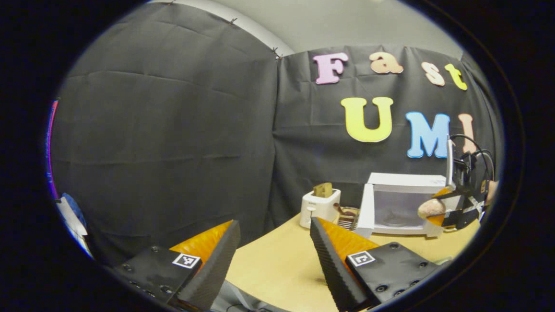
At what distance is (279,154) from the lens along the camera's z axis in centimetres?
109.1

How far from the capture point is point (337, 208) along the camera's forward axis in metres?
0.526

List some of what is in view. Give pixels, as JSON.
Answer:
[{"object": "white microwave oven", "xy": [401, 202]}]

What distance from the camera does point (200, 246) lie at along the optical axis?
82 millimetres

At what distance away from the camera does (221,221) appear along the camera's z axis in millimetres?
750

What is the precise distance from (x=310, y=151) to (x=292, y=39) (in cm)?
260.0

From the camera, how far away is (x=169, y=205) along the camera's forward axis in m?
0.538

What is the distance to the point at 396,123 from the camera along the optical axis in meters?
0.730

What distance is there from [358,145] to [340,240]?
2.971ft

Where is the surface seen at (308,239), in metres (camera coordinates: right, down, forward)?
(0.127, 0.382, 0.523)

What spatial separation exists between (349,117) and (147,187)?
119.5 cm

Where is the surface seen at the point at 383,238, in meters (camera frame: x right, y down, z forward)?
(0.422, 0.375, 0.413)

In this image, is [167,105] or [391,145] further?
[391,145]

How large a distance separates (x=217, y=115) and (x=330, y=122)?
710 millimetres

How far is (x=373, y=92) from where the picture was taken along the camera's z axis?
818 millimetres

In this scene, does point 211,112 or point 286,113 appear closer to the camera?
point 211,112

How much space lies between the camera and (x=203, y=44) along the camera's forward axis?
621mm

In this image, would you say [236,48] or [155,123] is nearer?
[155,123]
